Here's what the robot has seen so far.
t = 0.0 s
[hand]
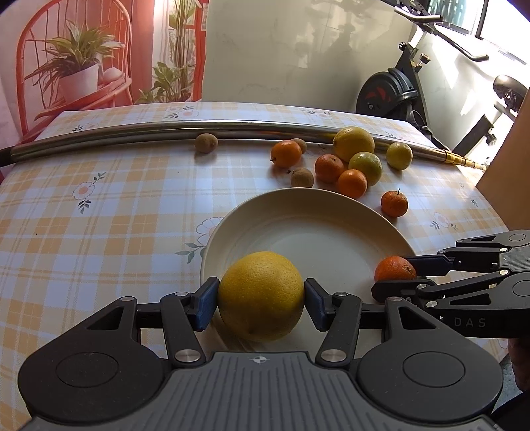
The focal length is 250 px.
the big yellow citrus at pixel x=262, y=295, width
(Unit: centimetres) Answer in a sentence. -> The physical width of the big yellow citrus at pixel x=262, y=295 comes out to 4.7 cm.
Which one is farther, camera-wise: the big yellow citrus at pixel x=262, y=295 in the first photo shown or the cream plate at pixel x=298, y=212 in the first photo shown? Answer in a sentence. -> Between the cream plate at pixel x=298, y=212 in the first photo shown and the big yellow citrus at pixel x=262, y=295 in the first photo shown, the one that lies farther from the camera is the cream plate.
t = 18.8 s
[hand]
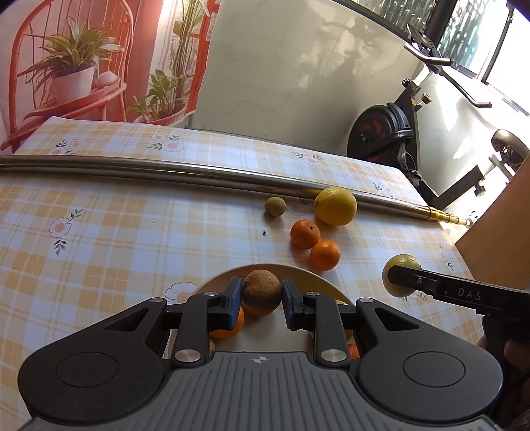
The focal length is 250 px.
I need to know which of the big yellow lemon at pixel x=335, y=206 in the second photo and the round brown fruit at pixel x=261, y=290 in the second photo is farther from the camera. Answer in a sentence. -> Of the big yellow lemon at pixel x=335, y=206 in the second photo and the round brown fruit at pixel x=261, y=290 in the second photo, the more distant from the viewpoint is the big yellow lemon.
